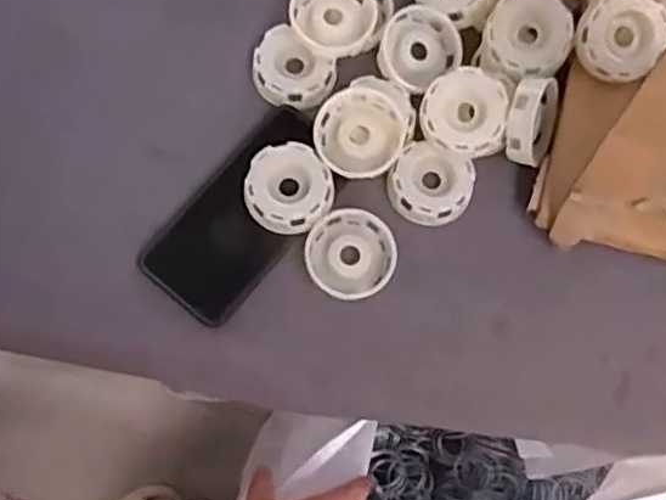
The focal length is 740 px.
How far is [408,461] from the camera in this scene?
2.416ft

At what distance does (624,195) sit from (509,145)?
0.087 metres

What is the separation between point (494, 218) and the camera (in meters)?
0.527

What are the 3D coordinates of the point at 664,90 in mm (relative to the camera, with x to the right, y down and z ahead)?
(168, -80, 369)

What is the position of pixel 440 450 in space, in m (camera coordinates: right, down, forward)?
(0.107, 0.198, 0.723)

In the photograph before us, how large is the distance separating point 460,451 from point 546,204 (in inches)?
12.19

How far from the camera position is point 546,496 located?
0.686m

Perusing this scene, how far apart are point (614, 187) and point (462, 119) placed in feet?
0.392

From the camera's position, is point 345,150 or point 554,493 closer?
point 345,150

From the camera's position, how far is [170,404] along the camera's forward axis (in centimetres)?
108.9

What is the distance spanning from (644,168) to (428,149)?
0.151m

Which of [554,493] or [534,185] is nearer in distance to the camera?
[534,185]

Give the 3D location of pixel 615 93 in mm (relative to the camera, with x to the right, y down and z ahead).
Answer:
(198, -110, 513)

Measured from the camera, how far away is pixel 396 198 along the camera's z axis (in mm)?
520

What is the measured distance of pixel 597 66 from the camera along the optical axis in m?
0.510

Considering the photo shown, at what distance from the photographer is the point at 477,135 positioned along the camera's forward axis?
19.90 inches

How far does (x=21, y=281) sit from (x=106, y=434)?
62.1 centimetres

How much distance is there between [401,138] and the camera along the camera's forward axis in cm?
51.1

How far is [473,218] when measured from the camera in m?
0.527

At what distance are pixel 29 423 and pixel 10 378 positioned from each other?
72mm
